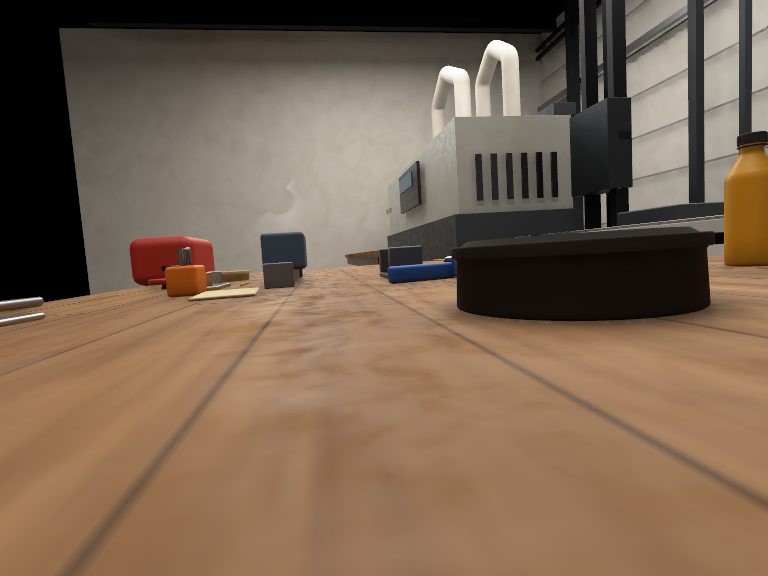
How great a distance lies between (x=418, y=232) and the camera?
468.9 centimetres

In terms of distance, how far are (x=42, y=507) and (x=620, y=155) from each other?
11.228 feet

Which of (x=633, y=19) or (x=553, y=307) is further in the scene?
(x=633, y=19)

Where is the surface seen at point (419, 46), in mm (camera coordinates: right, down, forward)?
(636, -4325, 7671)

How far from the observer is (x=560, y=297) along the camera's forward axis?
0.264 metres

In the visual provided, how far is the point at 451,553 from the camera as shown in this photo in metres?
0.069

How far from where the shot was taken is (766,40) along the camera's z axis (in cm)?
411.4

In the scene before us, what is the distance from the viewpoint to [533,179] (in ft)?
11.610

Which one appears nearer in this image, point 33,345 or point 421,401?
point 421,401

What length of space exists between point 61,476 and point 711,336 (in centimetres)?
25.4

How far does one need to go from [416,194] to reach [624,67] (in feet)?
7.111

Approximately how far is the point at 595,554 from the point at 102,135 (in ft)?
28.603

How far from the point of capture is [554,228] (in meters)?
3.543

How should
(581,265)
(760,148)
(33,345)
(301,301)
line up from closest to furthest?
1. (581,265)
2. (33,345)
3. (301,301)
4. (760,148)

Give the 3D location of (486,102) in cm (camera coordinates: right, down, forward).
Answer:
(113.2, -204.9, 473.3)

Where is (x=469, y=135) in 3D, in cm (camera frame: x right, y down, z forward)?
(68.5, -122.2, 343.3)

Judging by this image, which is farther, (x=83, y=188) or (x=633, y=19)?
(x=83, y=188)

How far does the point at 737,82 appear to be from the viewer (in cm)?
442.1

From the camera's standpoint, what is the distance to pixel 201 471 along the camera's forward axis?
0.333 ft

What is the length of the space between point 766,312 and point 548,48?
8744 millimetres

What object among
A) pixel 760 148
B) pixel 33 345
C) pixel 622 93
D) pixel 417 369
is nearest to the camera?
pixel 417 369

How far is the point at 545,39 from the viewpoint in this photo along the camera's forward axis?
24.714 feet

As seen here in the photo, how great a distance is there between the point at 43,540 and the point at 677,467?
12.5 cm
